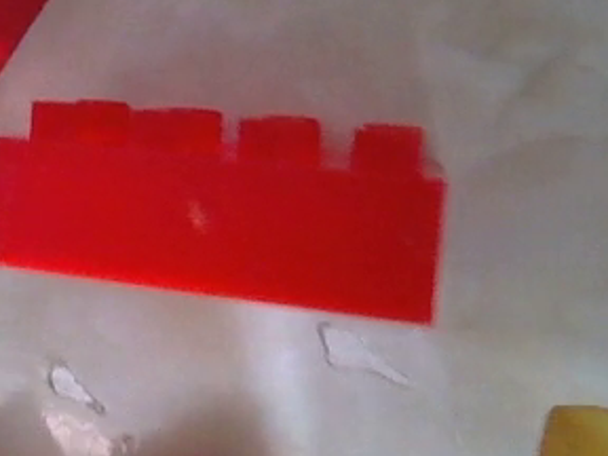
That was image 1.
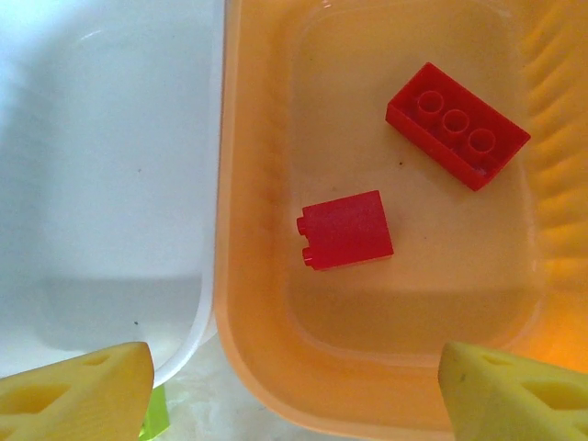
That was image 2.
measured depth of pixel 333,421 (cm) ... 13
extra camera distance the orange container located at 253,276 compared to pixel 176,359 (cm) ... 3
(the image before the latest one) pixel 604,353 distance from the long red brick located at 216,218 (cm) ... 7
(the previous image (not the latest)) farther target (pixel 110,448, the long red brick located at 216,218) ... pixel 110,448
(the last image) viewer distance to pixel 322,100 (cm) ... 22
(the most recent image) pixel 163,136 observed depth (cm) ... 24
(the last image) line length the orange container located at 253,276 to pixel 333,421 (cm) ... 7
